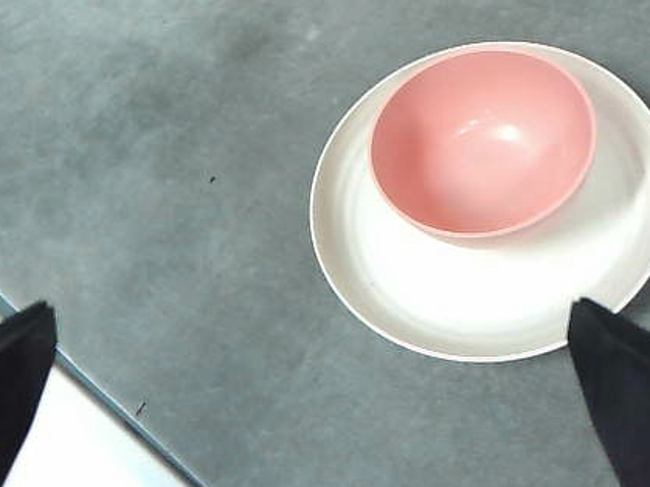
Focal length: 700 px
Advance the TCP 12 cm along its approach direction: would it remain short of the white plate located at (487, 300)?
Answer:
Yes.
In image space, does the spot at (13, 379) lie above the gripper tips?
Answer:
No.
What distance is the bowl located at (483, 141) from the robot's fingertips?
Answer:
32.7 cm.
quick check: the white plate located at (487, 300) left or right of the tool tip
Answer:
Right.
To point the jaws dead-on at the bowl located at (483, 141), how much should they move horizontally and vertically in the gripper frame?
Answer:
Right 10.5 cm and down 7.7 cm.
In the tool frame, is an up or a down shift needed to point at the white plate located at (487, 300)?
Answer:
Down.
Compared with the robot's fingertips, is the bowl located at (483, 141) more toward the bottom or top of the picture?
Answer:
Top.
